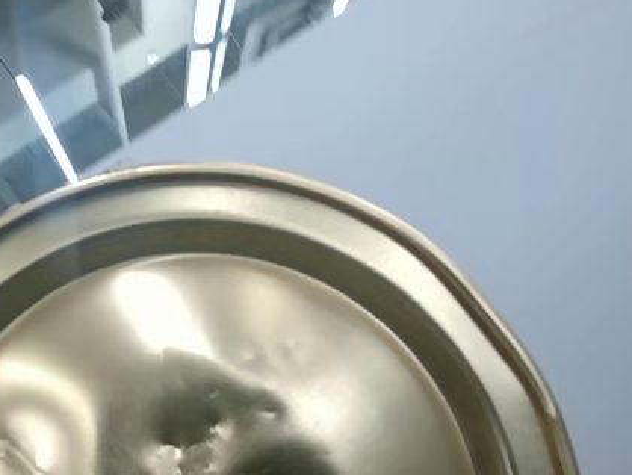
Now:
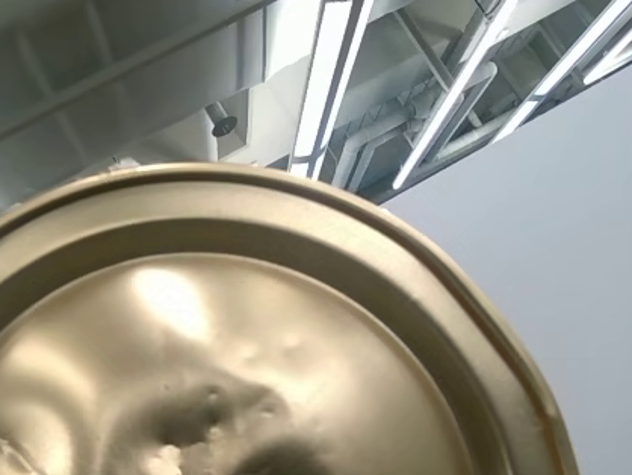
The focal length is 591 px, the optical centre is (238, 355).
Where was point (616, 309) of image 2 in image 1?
[505, 170]
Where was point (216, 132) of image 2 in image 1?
[107, 16]
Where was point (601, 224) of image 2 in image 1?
[490, 81]
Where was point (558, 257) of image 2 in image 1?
[449, 118]
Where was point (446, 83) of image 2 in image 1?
out of view
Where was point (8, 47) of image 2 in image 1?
out of view
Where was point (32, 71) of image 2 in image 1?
out of view
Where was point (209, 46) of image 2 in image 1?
out of view
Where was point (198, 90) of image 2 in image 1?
out of view
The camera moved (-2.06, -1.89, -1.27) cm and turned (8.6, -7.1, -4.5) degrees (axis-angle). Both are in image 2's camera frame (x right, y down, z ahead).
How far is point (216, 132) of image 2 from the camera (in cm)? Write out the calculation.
In image 1: (107, 16)
Lens distortion: small
Corrected for the turn = (107, 16) rotated by (-8.6, 7.1, 4.5) degrees = (210, 124)
Disparity in y = 124 - 132 = -8 px, too small to triangulate
Depth by eye ≈ 151.7 cm
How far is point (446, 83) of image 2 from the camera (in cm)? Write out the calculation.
In image 1: out of view, so can't triangulate
Depth by eye ≈ 187.6 cm
